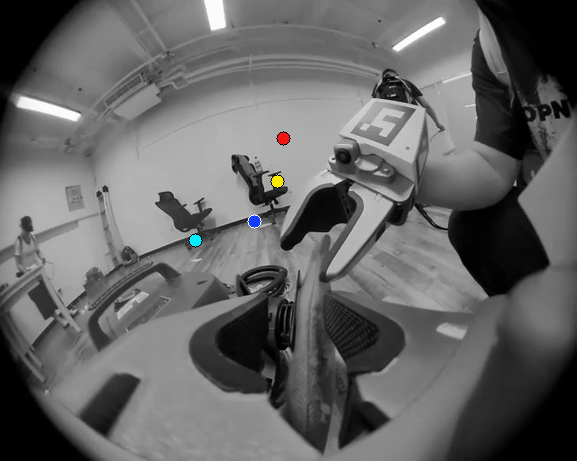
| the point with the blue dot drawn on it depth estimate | 254 cm |
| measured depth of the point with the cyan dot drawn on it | 225 cm |
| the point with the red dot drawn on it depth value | 236 cm |
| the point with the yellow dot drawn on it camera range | 256 cm |
